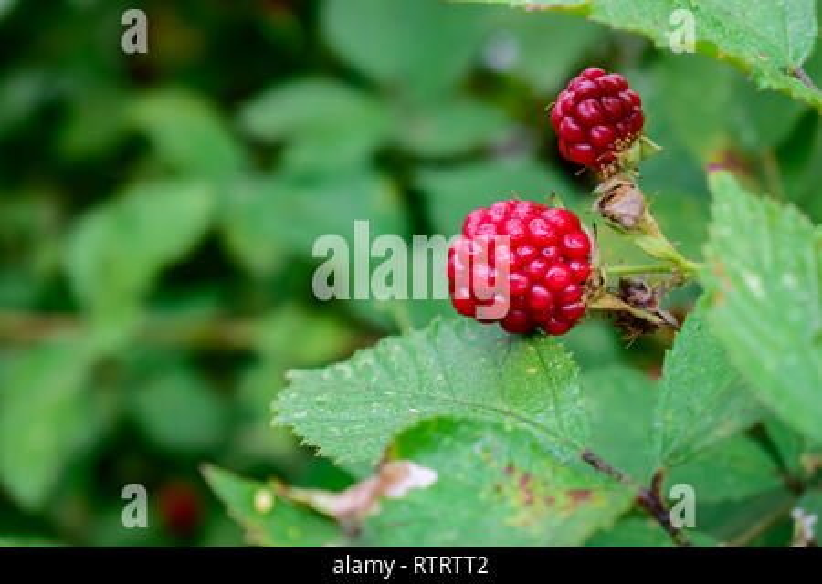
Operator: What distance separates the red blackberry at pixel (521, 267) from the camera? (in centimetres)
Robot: 15.9 centimetres
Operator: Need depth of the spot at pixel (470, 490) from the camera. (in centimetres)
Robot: 13.9 centimetres
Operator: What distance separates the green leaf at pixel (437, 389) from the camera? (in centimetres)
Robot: 16.0 centimetres
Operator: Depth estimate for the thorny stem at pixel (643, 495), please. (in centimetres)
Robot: 14.9 centimetres
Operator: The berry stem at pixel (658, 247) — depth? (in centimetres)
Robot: 15.7 centimetres
